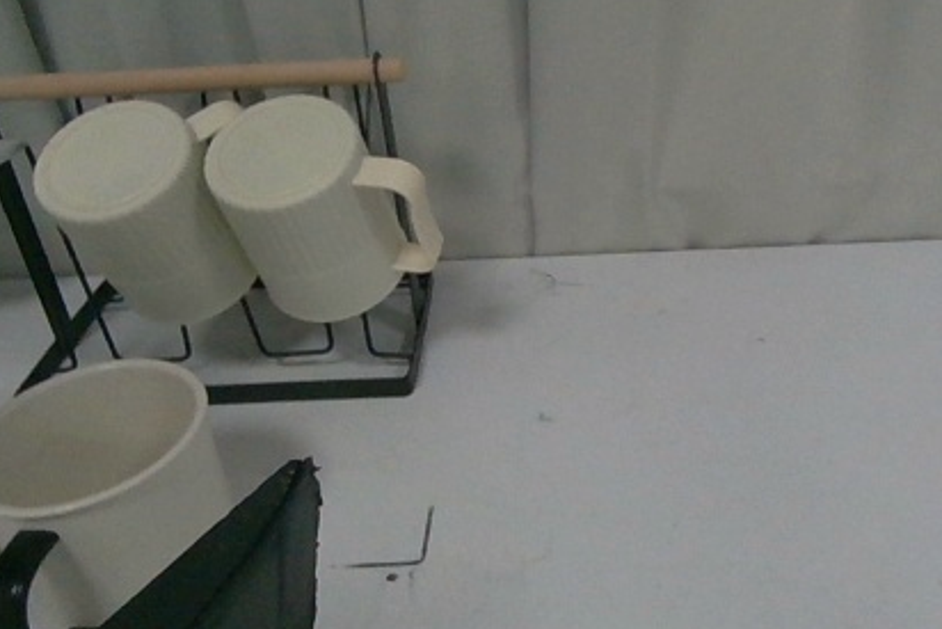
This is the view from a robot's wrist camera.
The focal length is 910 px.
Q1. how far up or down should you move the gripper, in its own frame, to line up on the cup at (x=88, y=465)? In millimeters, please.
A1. 218 down

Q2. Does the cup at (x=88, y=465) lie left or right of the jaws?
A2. left

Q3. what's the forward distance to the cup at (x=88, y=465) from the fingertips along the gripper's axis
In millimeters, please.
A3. 234

